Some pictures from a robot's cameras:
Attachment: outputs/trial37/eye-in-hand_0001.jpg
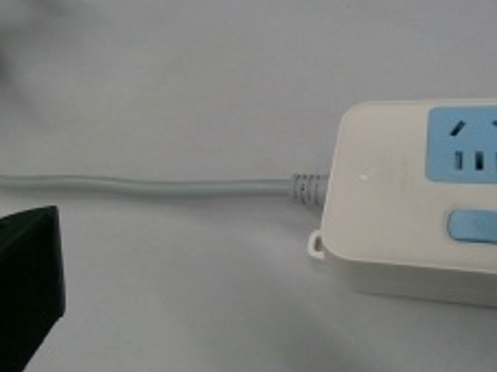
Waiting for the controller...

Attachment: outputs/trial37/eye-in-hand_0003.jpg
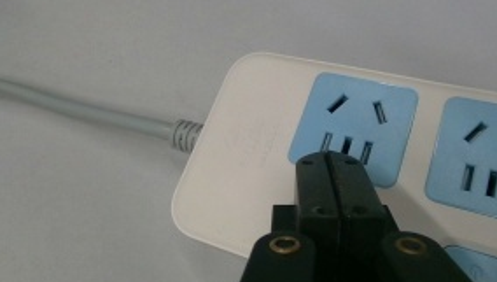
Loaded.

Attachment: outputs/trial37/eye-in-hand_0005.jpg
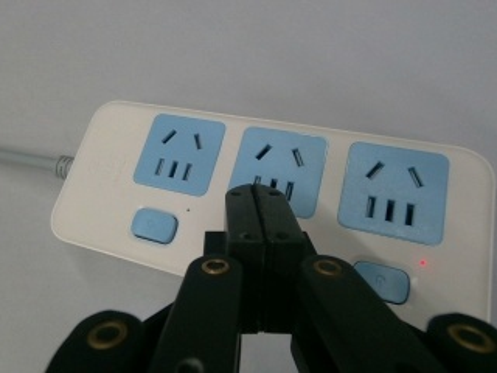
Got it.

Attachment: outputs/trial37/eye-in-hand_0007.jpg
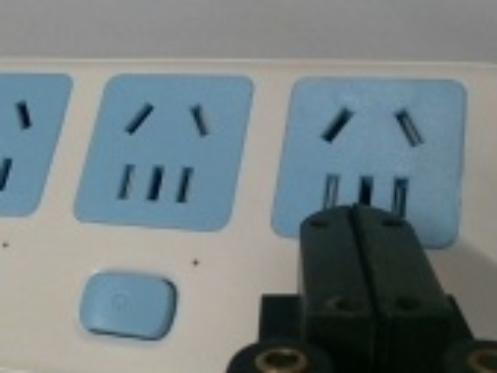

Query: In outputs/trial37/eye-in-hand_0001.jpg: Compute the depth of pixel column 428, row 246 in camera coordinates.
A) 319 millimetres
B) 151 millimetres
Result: B) 151 millimetres
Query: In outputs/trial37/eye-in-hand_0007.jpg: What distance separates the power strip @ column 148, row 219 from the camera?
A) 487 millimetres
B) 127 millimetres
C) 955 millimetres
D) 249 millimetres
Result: B) 127 millimetres
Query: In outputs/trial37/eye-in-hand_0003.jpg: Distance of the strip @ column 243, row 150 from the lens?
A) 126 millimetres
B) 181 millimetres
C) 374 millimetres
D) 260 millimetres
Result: A) 126 millimetres
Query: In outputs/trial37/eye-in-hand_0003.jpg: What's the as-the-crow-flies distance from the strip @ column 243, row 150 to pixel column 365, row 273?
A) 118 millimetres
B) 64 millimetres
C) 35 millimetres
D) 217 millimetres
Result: B) 64 millimetres
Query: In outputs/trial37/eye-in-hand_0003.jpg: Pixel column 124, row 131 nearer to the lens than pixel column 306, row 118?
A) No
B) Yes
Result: A) No
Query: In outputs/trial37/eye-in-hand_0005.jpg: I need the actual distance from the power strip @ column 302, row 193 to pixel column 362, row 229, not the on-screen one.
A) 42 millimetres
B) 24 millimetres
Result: B) 24 millimetres
